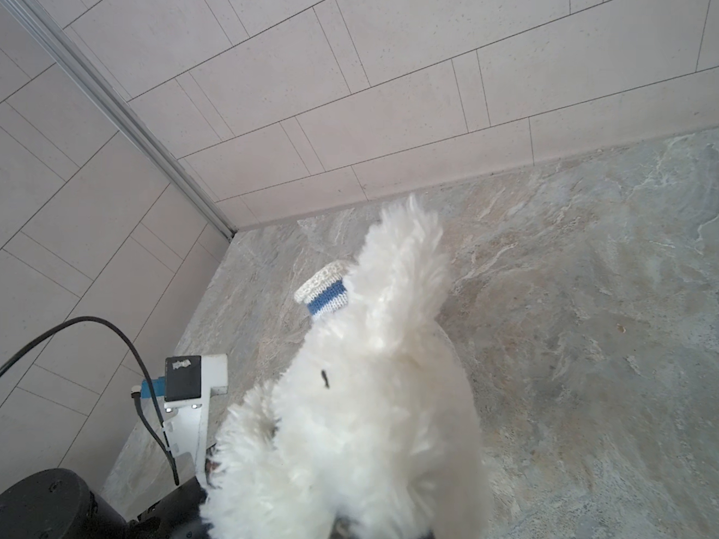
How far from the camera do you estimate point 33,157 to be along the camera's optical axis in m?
0.659

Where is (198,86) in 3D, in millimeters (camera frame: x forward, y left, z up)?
(700, 297, 315)

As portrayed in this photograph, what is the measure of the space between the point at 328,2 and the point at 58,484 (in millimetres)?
595

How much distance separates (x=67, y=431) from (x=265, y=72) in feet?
2.210

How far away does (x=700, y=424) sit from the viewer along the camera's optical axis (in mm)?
326

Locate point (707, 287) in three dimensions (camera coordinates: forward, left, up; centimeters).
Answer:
(39.1, -38.6, -1.9)

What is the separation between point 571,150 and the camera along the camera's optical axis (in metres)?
0.614

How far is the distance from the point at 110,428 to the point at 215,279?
32.9 cm

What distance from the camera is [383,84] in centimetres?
61.4

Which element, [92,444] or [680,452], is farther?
[92,444]

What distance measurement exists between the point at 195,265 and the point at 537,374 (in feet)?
2.558

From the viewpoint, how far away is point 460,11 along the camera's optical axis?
0.512 m

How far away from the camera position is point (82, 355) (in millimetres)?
682

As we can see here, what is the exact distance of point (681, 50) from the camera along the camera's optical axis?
479 mm

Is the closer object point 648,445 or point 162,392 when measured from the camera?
point 162,392

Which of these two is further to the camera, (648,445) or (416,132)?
(416,132)

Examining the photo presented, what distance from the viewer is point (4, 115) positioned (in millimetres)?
631
